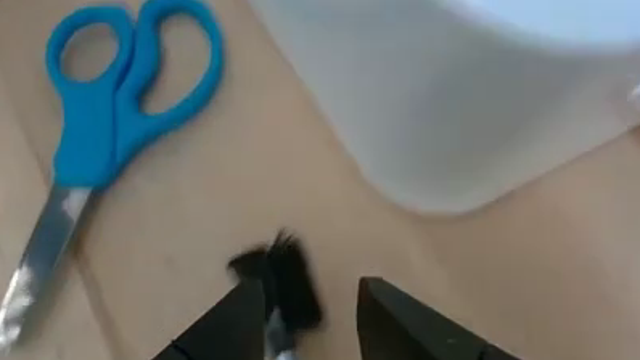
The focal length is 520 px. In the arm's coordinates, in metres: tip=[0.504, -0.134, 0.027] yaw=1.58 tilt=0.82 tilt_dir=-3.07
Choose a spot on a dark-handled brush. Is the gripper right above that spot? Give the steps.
Dark-handled brush: at (287, 341)
Going straight down, the gripper lands at: (316, 340)
Error right in the picture ≈ -0.007 m
Error up in the picture ≈ -0.001 m
Picture right, in the arm's axes = (cos(yaw), sin(yaw)) = (cos(1.58), sin(1.58)) = (-0.009, 1.000)
Picture up, in the arm's axes = (-sin(yaw), cos(yaw)) = (-1.000, -0.009)
Move = error right × picture right + error up × picture up = -0.007 × (-0.009, 1.000) + (-0.001) × (-1.000, -0.009) = (0.001, -0.007) m
Goal = tip + move = (0.504, -0.134) + (0.001, -0.007) = (0.505, -0.141) m
Distance to move = √(0.001² + (-0.007)²) = 0.007 m
Lined up (within 0.02 m)? 0.007 < 0.02, so yes
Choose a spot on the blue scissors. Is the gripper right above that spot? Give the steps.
Blue scissors: at (98, 105)
Going straight down, the gripper lands at: (316, 340)
Error right in the picture ≈ -0.064 m
Error up in the picture ≈ 0.070 m
Picture right, in the arm's axes = (cos(yaw), sin(yaw)) = (cos(1.58), sin(1.58)) = (-0.009, 1.000)
Picture up, in the arm's axes = (-sin(yaw), cos(yaw)) = (-1.000, -0.009)
Move = error right × picture right + error up × picture up = -0.064 × (-0.009, 1.000) + 0.070 × (-1.000, -0.009) = (-0.069, -0.065) m
Goal = tip + move = (0.504, -0.134) + (-0.069, -0.065) = (0.435, -0.199) m
Distance to move = √((-0.069)² + (-0.065)²) = 0.095 m
Lined up (within 0.02 m)? 0.095 ≥ 0.02, so no
